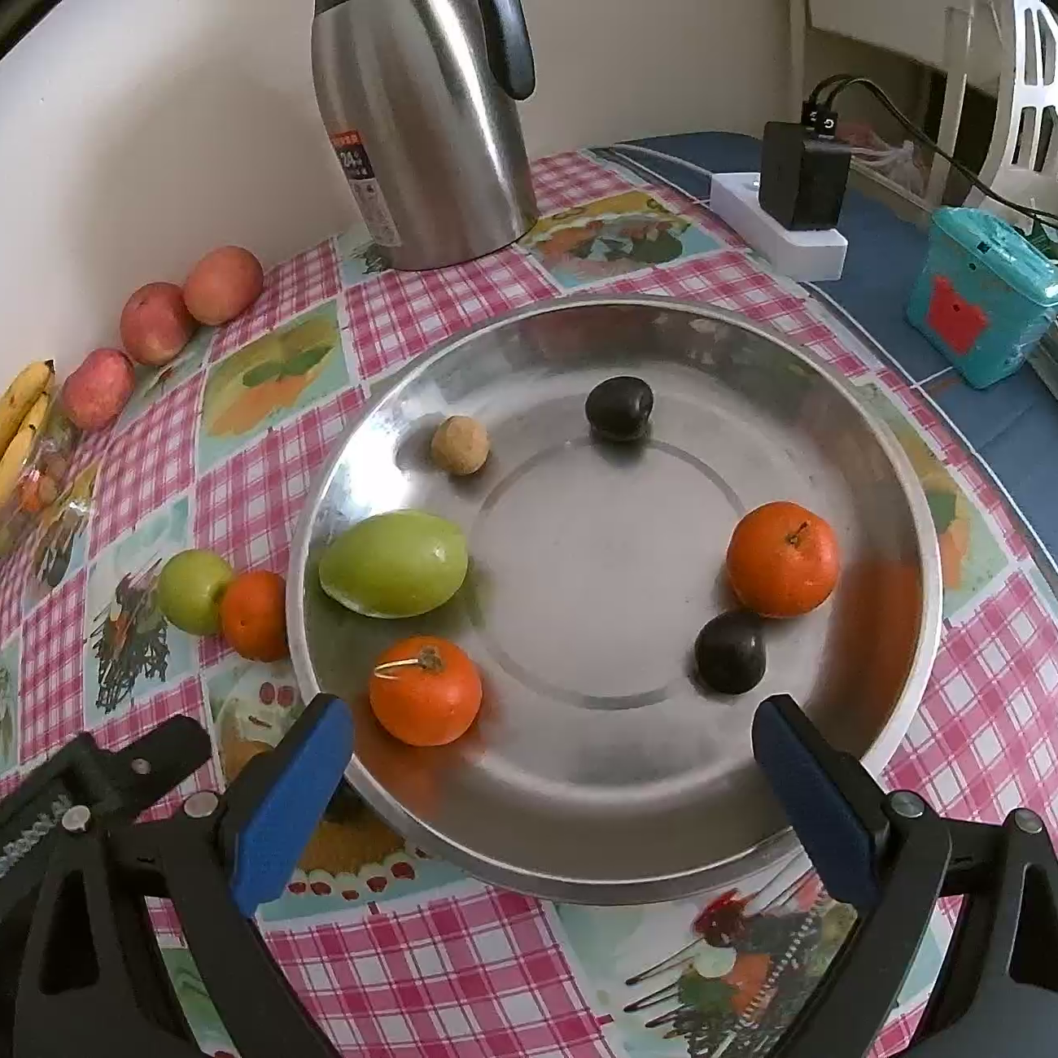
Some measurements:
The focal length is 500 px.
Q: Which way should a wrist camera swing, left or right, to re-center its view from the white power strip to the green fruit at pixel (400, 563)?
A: Left
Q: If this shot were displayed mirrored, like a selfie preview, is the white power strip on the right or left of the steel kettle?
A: Left
